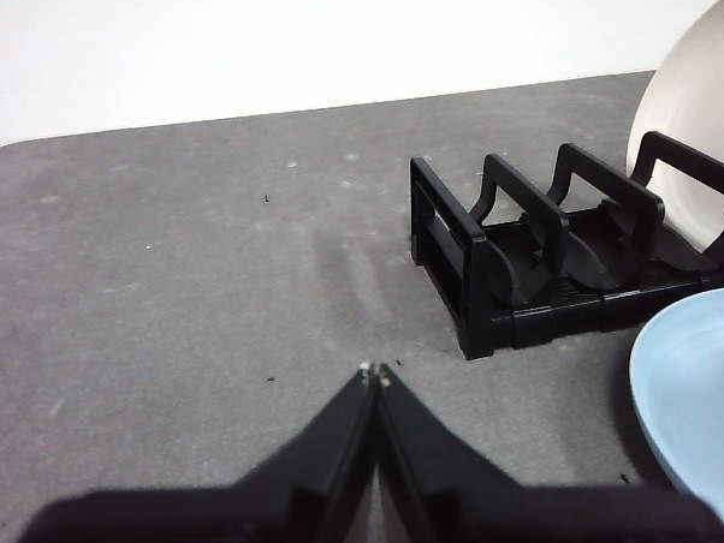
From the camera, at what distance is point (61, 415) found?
0.969 ft

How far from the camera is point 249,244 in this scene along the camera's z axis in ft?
1.446

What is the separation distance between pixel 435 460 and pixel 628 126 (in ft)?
2.088

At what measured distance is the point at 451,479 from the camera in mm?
78

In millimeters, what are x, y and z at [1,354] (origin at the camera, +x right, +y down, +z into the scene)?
(-220, 51, 341)

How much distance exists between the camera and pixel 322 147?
0.624 meters

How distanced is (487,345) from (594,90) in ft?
1.896

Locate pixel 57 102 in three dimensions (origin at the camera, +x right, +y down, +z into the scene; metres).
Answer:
(-0.383, -0.213, 0.700)

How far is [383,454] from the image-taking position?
0.107 meters

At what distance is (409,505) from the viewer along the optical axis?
0.081 meters

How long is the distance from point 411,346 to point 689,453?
148 millimetres

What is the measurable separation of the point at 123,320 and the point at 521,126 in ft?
1.589

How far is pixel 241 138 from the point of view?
667 mm

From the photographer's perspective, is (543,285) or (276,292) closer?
(543,285)

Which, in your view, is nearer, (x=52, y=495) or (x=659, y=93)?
(x=52, y=495)

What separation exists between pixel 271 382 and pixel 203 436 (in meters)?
0.046

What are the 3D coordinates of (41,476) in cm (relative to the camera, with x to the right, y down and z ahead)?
(-15.1, 9.7, 26.2)

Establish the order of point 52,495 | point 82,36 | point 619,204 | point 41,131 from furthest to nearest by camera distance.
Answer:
point 41,131, point 82,36, point 619,204, point 52,495

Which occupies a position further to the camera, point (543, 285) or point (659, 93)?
point (659, 93)

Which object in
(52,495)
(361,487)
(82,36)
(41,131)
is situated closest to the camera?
(361,487)

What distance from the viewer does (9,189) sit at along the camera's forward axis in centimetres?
57.5

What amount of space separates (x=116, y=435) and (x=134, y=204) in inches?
11.66

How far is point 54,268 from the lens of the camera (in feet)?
1.402
